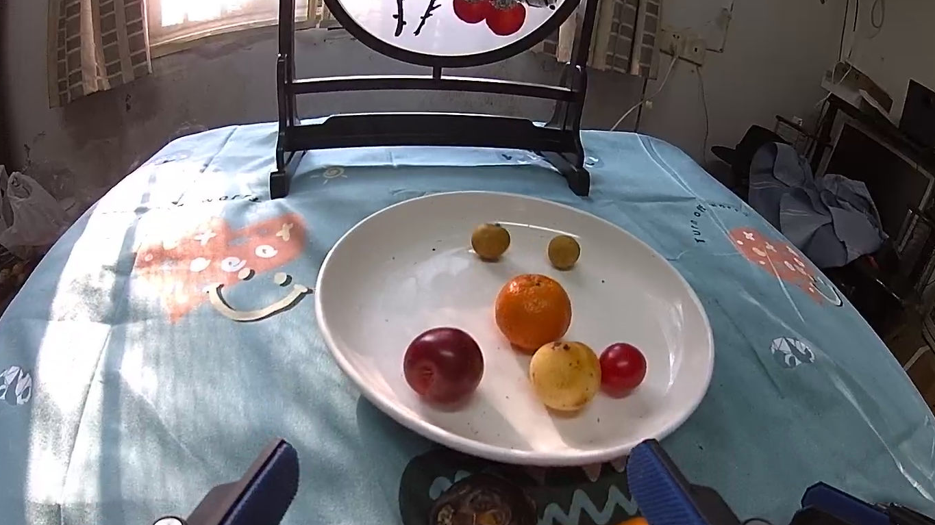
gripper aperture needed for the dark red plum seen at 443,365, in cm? About 4.0cm
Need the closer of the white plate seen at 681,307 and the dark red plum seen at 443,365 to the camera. The dark red plum
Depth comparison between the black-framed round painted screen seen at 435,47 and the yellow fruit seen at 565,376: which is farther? The black-framed round painted screen
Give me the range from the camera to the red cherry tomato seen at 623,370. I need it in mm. About 223mm
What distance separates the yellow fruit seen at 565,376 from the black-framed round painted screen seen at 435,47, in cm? About 39.4cm
